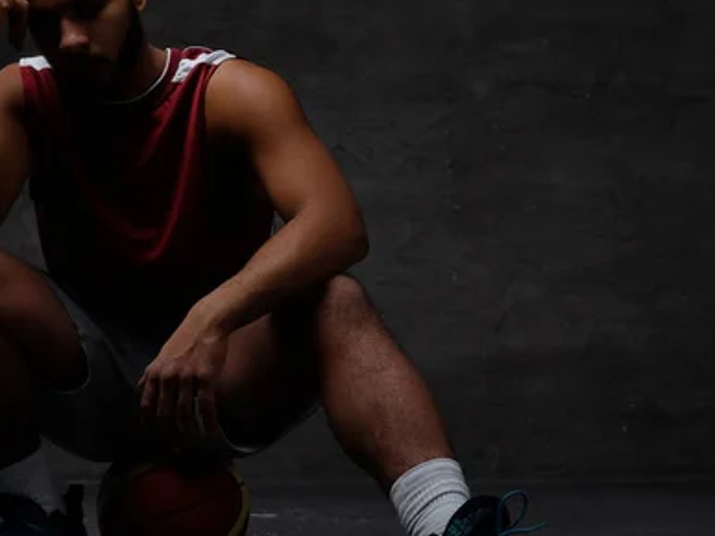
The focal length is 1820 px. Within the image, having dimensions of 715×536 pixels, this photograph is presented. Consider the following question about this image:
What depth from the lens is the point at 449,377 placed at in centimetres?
457

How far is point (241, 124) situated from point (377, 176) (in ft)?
5.76

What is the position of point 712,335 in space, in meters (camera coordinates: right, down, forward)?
(0.90, 0.17, 4.60)

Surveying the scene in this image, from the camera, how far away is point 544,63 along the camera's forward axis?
4575 millimetres

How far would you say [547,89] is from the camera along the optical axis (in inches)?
180

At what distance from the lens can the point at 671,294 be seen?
4592mm

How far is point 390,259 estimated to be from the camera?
14.9ft

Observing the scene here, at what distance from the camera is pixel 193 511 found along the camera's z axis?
2.95 metres

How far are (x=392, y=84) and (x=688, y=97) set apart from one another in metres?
0.75

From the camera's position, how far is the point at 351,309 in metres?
2.67

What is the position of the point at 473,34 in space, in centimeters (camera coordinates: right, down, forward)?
(29, -59, 457)

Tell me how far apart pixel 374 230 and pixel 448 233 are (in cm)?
19

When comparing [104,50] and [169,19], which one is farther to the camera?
[169,19]

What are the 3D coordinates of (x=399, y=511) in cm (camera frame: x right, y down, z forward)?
(6, 34, 257)

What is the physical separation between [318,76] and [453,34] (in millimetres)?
355

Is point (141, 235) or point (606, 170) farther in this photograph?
point (606, 170)

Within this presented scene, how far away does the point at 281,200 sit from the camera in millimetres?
2722

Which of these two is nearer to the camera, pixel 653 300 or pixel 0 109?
pixel 0 109

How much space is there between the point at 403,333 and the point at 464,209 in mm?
345

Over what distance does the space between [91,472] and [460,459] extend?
0.92 meters

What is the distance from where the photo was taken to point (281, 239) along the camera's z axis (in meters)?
2.63
